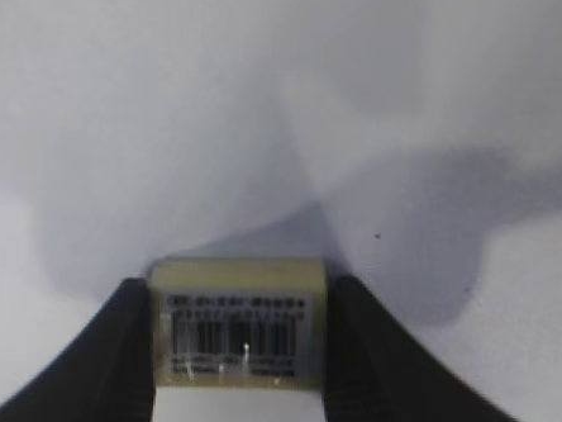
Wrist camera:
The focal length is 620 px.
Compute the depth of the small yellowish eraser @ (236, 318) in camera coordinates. 11.0 centimetres
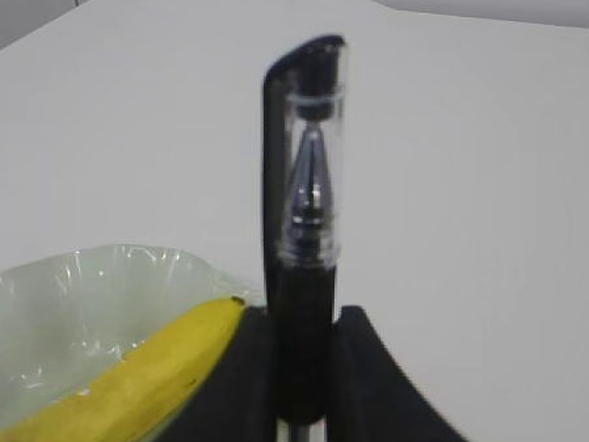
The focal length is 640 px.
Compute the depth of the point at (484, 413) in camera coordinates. 36.9 centimetres
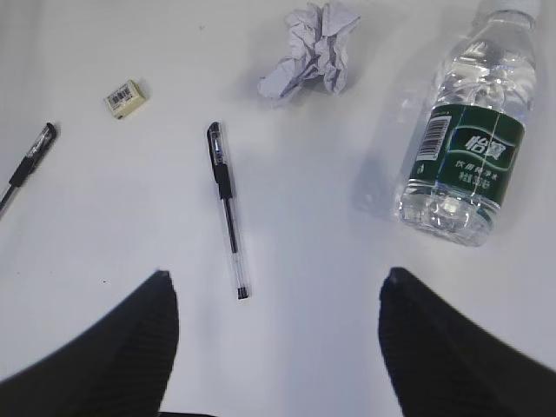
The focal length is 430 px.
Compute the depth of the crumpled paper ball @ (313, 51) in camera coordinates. 32.1 centimetres
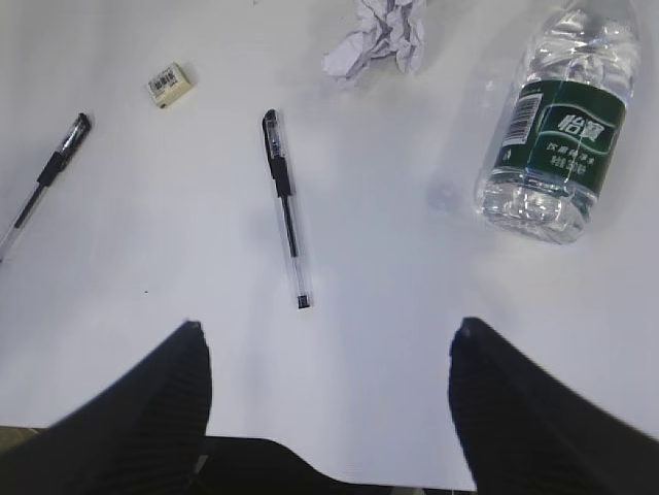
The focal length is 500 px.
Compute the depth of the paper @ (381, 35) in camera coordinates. 33.8 centimetres
